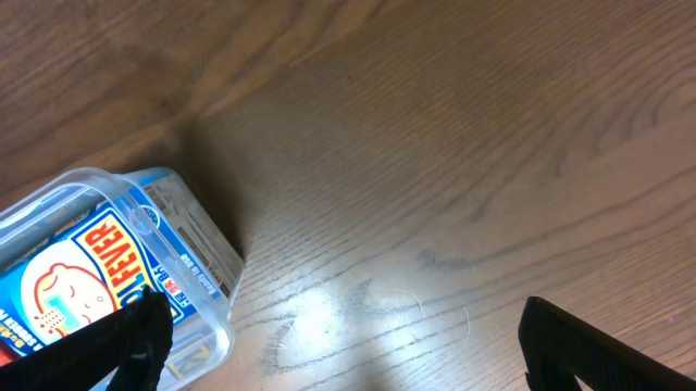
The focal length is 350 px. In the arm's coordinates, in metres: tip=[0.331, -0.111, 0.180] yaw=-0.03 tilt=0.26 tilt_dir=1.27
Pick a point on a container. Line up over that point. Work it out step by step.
Container: pixel (110, 234)
Spot straight below the gripper: (329, 194)
Error right in the picture ≈ -0.144 m
Error up in the picture ≈ -0.015 m
Picture right, in the arm's axes = (cos(yaw), sin(yaw)) = (cos(-0.03), sin(-0.03)) = (1.000, -0.030)
Picture up, in the arm's axes = (-sin(yaw), cos(yaw)) = (0.030, 1.000)
Move = error right × picture right + error up × picture up = -0.144 × (1.000, -0.030) + (-0.015) × (0.030, 1.000) = (-0.144, -0.011) m
Goal = tip + move = (0.331, -0.111) + (-0.144, -0.011) = (0.187, -0.122) m
Distance to move = √((-0.144)² + (-0.011)²) = 0.144 m
Lined up already (within 0.02 m)? 0.144 ≥ 0.02, so no
